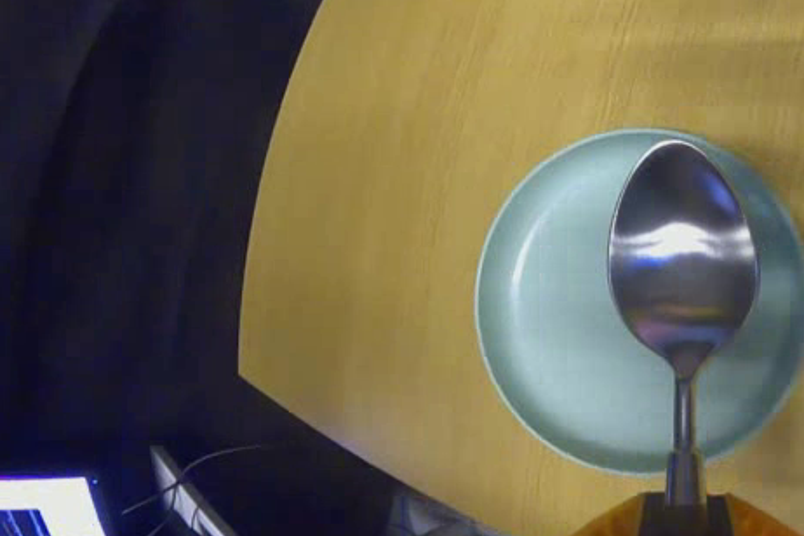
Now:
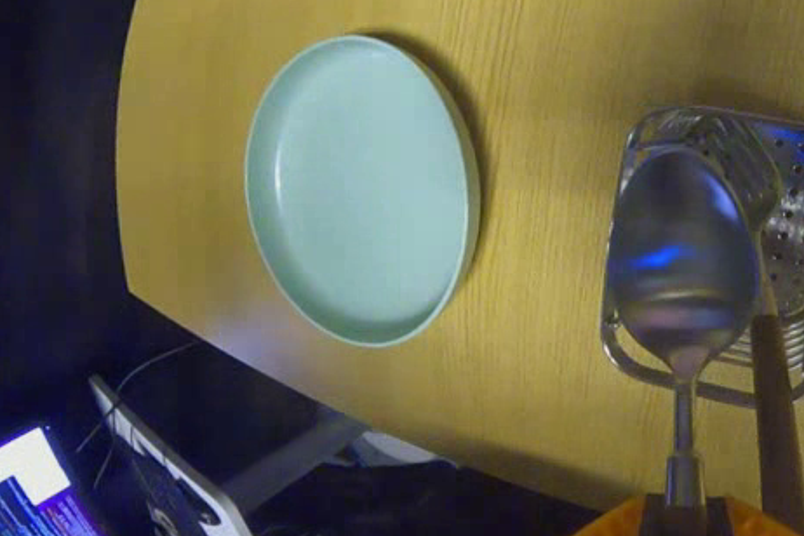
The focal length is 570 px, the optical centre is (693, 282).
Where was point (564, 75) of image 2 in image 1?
out of view
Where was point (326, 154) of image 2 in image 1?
[587, 251]
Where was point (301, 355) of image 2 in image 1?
[486, 474]
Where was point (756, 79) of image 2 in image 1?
out of view
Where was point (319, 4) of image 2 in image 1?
[578, 90]
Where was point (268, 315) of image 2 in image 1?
[448, 425]
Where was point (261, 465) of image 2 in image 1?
out of view
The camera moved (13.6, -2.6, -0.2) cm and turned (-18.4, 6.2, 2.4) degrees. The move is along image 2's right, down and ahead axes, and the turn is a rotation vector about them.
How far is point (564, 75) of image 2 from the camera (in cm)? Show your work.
Match in image 1: out of view, so can't triangulate
Depth ≈ 26.6 cm
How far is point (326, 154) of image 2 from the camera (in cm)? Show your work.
Match in image 1: (587, 251)
Lens distortion: too large to triangulate
Depth ≈ 30.6 cm
